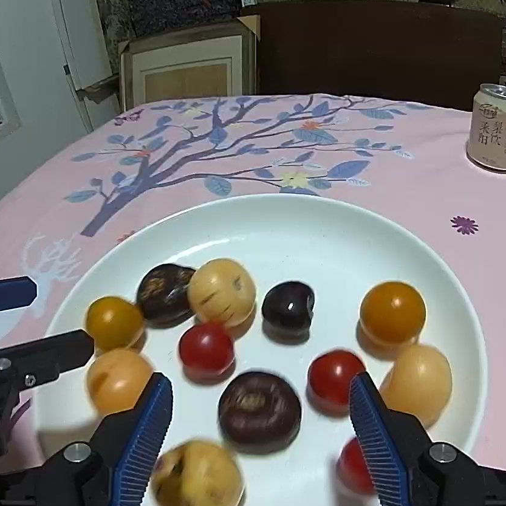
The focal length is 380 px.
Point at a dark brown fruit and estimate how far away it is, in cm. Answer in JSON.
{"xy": [259, 410], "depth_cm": 17.1}
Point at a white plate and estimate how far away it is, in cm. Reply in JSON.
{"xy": [321, 224], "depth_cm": 27.1}
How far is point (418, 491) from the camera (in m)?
0.067
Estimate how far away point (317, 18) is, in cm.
101.4
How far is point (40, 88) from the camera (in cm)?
112.0
